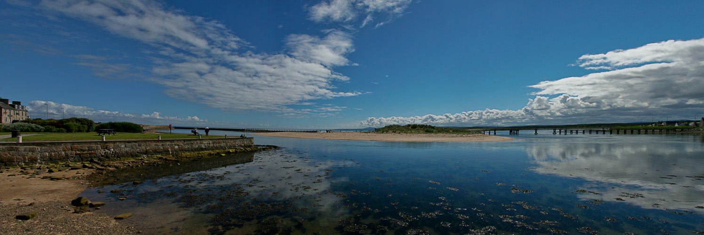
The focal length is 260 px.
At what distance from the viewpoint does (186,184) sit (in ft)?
41.1

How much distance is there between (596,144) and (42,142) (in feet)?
204

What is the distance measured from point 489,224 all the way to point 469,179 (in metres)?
6.78

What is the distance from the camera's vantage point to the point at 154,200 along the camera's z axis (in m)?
9.55

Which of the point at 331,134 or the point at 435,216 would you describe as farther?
the point at 331,134

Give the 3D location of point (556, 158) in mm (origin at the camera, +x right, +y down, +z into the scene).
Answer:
(17635, 3527, 22484)

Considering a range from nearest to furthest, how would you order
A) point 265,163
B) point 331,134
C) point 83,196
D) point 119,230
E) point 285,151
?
1. point 119,230
2. point 83,196
3. point 265,163
4. point 285,151
5. point 331,134

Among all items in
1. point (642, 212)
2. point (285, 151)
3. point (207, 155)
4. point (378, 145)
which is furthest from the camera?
point (378, 145)

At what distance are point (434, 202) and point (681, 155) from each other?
3063 centimetres

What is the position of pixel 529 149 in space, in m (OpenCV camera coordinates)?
(21.02, 3.84, 30.84)

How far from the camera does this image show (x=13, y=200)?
29.3 ft

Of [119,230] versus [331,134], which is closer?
[119,230]

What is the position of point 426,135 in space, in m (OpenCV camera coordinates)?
(17.34, 4.28, 60.88)

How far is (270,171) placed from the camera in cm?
1644

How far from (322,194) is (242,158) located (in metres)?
15.6

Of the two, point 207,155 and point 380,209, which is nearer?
point 380,209

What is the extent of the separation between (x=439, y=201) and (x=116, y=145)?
76.5 ft

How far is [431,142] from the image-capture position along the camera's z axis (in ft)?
148

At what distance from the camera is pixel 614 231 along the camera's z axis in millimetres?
6719

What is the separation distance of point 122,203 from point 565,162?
2639 cm

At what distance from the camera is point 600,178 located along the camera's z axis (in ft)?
45.0

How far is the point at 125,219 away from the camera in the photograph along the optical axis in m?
7.54

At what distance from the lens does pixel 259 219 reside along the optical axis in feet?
25.1
